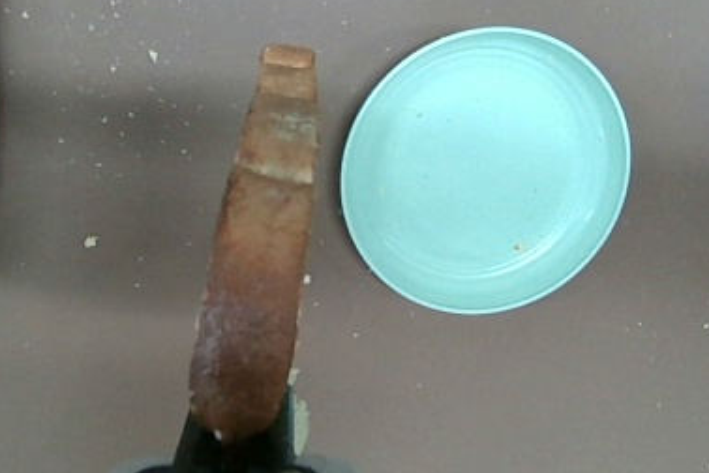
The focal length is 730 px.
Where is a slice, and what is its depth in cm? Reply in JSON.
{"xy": [254, 258], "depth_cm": 14.0}
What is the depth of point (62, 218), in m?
0.49
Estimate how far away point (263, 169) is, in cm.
15.6
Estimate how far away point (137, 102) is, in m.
0.47
